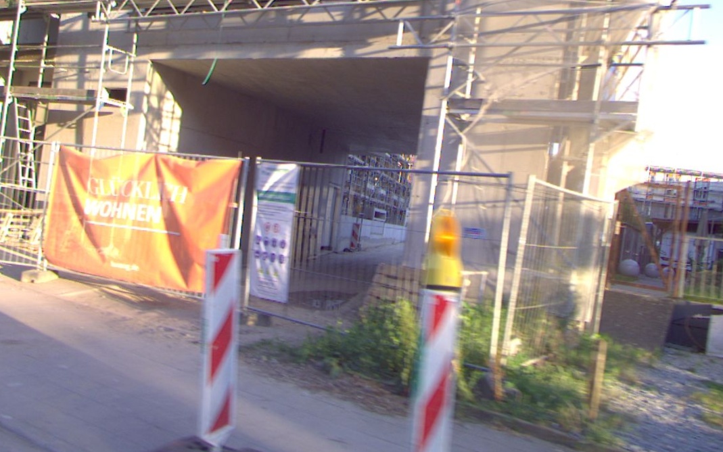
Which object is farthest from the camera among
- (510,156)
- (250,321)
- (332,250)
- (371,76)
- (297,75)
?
(332,250)

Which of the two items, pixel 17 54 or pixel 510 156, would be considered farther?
pixel 17 54

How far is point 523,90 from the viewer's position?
9.28m

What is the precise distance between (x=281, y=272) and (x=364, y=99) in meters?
8.07

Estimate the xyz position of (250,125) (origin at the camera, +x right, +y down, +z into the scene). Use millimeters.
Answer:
(-2892, -2503, 17225)

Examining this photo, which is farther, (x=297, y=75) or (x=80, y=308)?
(x=297, y=75)

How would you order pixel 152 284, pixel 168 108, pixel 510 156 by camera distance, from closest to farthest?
pixel 152 284 < pixel 510 156 < pixel 168 108

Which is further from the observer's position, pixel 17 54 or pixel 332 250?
pixel 332 250

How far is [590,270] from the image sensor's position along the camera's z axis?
8539 millimetres

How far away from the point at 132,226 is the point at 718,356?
8.67 m

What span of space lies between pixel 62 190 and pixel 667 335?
8.96m

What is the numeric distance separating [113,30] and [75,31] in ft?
4.60

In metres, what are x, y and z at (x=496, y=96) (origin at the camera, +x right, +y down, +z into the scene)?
(1.83, -1.69, 9.08)

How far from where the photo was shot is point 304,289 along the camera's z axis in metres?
14.4

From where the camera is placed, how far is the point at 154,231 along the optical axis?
8869mm

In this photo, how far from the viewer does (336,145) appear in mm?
24424

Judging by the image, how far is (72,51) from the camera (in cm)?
1572

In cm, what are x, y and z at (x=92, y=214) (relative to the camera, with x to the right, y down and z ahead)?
(-378, -17, 927)

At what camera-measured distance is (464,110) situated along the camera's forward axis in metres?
9.27

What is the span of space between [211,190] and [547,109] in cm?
445

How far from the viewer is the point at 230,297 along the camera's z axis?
12.9 feet

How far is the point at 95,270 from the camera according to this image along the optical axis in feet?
30.3

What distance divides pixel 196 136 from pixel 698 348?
11236mm
